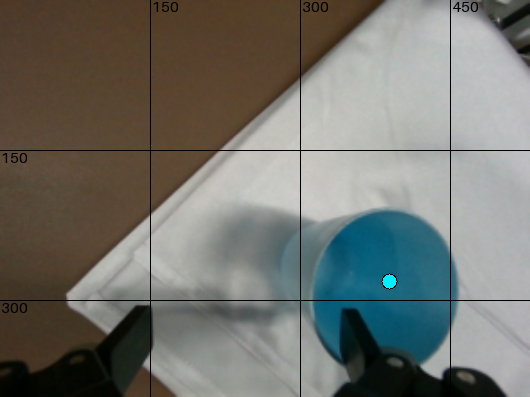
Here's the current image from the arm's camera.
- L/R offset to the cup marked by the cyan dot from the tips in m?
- 0.081 m right
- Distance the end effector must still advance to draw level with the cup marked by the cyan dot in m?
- 0.024 m
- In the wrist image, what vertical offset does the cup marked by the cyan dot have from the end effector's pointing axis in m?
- 0.014 m up
